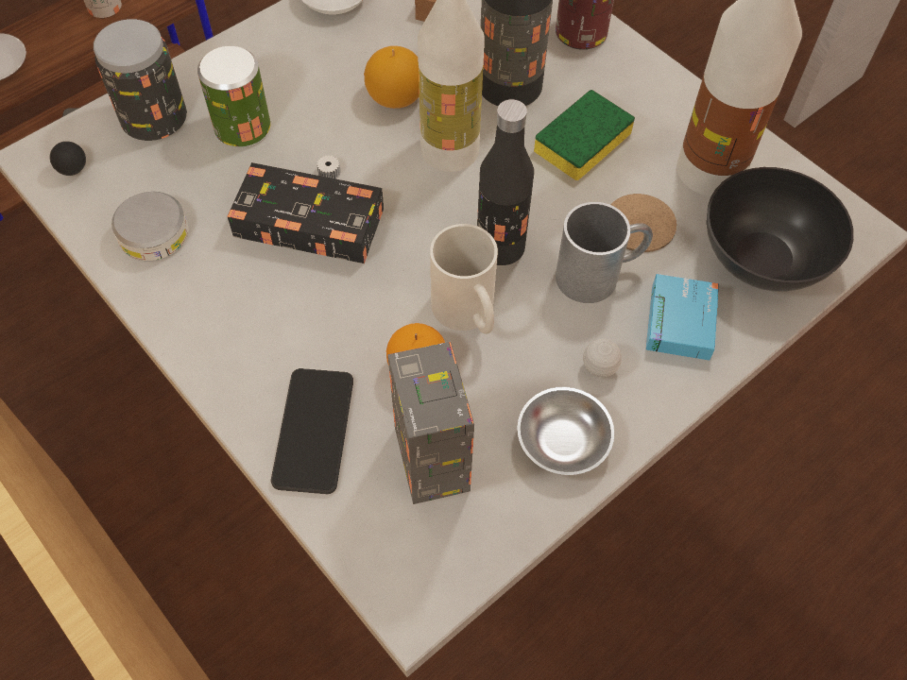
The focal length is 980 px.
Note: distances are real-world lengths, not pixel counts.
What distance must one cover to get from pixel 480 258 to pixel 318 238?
0.195m

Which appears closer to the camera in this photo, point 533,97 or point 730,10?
point 730,10

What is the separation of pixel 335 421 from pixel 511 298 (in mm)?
257

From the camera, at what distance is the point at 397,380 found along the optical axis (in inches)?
36.13

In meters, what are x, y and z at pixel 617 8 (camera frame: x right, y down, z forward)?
(0.434, -0.876, 2.601)

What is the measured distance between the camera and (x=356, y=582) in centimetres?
98.4

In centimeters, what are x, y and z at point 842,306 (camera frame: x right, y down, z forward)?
(84.0, -7.2, 212.5)

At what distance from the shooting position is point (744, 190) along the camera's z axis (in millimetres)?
1195

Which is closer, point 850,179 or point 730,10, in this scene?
point 730,10

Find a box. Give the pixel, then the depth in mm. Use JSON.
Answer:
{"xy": [432, 421], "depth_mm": 896}

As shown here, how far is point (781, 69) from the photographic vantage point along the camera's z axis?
1067mm

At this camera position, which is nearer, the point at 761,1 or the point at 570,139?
the point at 761,1

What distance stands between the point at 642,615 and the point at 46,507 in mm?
1133

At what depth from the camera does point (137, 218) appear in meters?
1.172

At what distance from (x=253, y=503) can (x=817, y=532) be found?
42.25 inches

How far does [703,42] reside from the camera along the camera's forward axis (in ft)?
8.326

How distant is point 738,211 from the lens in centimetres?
120.4

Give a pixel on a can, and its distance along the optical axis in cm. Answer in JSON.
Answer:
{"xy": [234, 95], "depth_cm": 119.5}

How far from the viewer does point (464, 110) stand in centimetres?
116.9
